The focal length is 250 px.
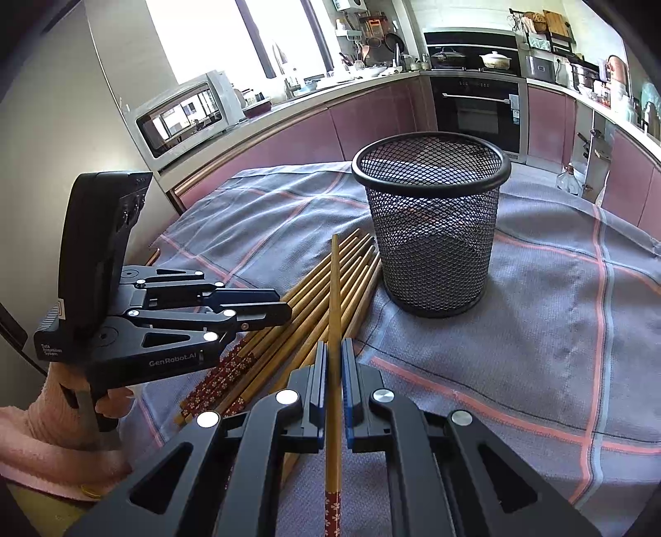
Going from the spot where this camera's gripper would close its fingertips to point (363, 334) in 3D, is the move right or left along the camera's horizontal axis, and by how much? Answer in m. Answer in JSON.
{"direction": "right", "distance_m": 0.020}

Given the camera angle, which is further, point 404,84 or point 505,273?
point 404,84

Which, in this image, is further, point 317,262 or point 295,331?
point 317,262

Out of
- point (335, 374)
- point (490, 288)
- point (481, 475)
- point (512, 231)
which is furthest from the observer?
point (512, 231)

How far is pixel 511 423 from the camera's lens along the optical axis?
97mm

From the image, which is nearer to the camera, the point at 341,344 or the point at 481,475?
the point at 481,475

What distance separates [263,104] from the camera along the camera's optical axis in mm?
833

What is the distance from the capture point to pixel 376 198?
0.122 m

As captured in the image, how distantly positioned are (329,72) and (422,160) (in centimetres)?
222.8

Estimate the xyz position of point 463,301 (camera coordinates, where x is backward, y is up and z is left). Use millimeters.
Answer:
(-149, -10, -85)

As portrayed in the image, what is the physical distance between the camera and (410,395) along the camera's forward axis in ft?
0.426

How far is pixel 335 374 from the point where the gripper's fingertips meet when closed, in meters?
0.019

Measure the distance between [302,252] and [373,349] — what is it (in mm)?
125

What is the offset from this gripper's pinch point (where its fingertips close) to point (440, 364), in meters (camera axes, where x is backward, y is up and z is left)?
(-0.006, -0.010, -0.063)

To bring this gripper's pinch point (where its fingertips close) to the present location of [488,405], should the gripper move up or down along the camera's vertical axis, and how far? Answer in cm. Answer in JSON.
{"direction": "down", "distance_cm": 2.9}

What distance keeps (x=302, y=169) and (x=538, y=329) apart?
1.251 feet

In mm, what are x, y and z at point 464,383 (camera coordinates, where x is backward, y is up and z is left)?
(-122, -55, -75)

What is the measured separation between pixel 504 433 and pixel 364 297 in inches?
5.14

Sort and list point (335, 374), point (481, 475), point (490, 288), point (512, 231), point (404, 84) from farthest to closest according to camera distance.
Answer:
point (404, 84) > point (512, 231) > point (490, 288) > point (335, 374) > point (481, 475)

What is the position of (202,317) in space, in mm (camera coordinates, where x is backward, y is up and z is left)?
(-130, -17, 73)

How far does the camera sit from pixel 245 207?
0.347 metres

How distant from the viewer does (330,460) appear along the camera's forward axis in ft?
0.293

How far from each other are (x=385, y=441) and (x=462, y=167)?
160mm

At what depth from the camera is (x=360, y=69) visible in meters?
1.454

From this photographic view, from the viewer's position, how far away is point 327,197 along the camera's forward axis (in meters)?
0.298

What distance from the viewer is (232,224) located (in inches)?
13.01

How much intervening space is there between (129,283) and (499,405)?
24.4 centimetres
